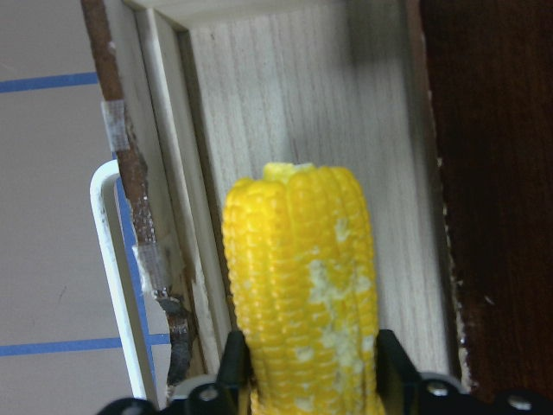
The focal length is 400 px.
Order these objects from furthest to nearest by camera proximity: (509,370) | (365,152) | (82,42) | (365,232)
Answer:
1. (82,42)
2. (365,152)
3. (509,370)
4. (365,232)

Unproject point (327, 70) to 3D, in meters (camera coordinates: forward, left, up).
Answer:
(0.231, -0.028, 0.080)

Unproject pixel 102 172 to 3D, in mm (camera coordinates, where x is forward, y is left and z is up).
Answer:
(205, 90, 19)

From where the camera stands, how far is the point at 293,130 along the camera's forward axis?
235mm

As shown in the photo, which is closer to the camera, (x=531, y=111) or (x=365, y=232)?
(x=365, y=232)

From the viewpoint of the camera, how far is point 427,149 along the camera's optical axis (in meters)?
0.217

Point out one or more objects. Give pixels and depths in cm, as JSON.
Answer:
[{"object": "corn", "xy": [302, 276], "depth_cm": 13.1}, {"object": "pulled-out drawer", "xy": [284, 86], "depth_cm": 23.2}]

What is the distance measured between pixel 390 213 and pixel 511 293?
0.081 meters

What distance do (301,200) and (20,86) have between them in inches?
13.29

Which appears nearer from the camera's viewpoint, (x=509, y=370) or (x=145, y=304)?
(x=509, y=370)

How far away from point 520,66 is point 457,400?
13.1 cm

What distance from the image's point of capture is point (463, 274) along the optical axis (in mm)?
192

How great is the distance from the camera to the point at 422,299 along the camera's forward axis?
245 millimetres

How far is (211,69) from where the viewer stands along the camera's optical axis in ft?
0.762

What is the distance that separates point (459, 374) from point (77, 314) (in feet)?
1.059

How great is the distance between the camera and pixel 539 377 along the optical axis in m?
0.172

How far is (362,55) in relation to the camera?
0.229m

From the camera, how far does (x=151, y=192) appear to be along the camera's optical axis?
176mm
